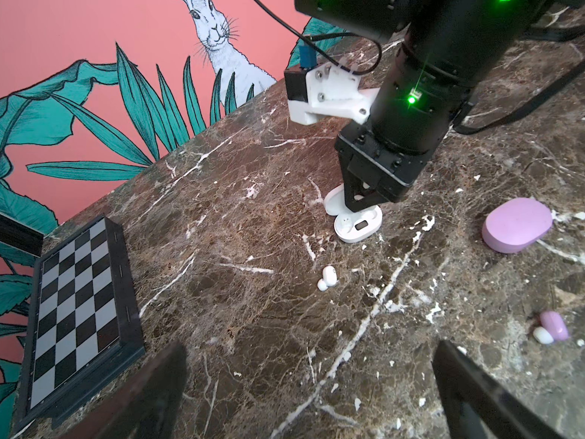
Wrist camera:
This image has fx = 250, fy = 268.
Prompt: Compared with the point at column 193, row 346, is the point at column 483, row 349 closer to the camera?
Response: yes

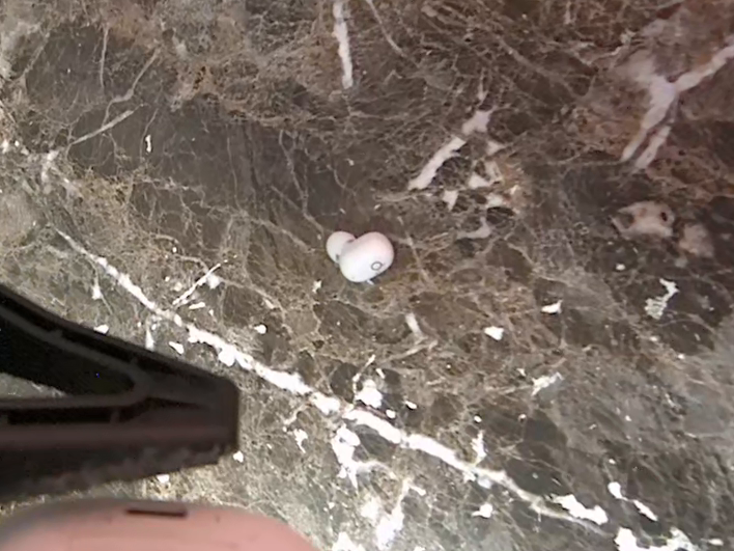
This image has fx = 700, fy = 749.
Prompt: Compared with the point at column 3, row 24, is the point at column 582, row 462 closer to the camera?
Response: yes

